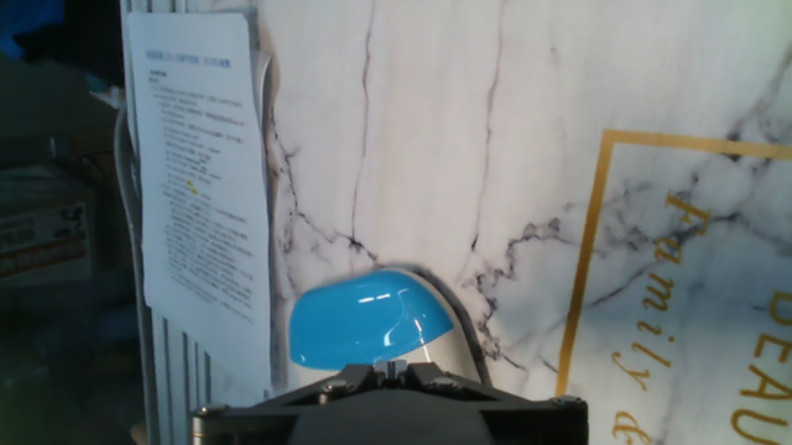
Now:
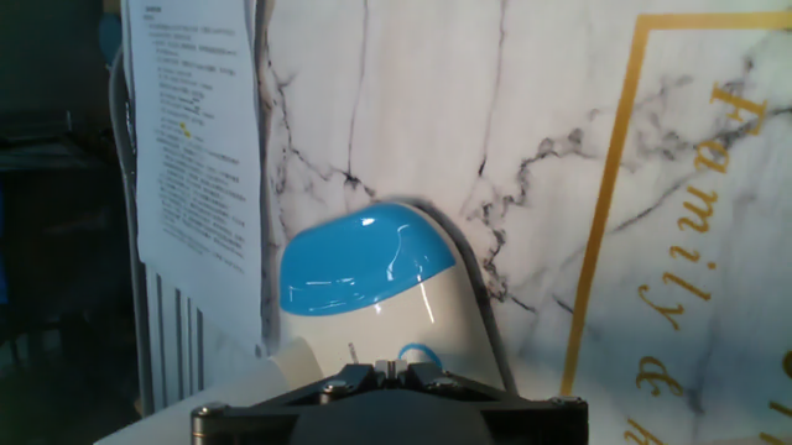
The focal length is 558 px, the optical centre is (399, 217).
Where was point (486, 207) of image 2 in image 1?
[479, 277]
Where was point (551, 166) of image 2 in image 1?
[534, 247]
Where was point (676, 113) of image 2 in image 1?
[637, 212]
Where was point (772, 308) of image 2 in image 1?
[722, 376]
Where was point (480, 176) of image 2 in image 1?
[473, 250]
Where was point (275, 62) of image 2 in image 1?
[281, 135]
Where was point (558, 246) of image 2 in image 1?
[543, 315]
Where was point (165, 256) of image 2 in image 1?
[171, 301]
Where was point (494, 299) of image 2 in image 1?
[488, 357]
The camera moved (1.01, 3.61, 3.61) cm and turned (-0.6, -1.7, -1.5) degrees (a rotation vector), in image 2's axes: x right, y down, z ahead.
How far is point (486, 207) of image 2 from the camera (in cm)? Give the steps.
In image 1: (479, 277)
Lens distortion: small
Without the rotation = (479, 277) rotated by (0.6, 1.7, 1.5) degrees = (494, 274)
Disparity in y = 274 - 207 = 67 px
Pixels from centre = 274 - 217 = 57 px
Depth = (focal length × move down - pixels from centre × move ahead) / disparity = (558 × 3.61 - 57 × 3.61) / 67 = (2014.38 - 205.77) / 67 = 1808.61 / 67 = 27.0 cm
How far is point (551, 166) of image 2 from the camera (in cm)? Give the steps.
In image 1: (534, 247)
Lens distortion: small
Without the rotation = (534, 247) rotated by (0.6, 1.7, 1.5) degrees = (551, 245)
Disparity in y = 245 - 166 = 79 px
Pixels from centre = 245 - 217 = 28 px
Depth = (focal length × move down - pixels from centre × move ahead) / disparity = (558 × 3.61 - 28 × 3.61) / 79 = (2014.38 - 101.08) / 79 = 1913.3 / 79 = 24.2 cm
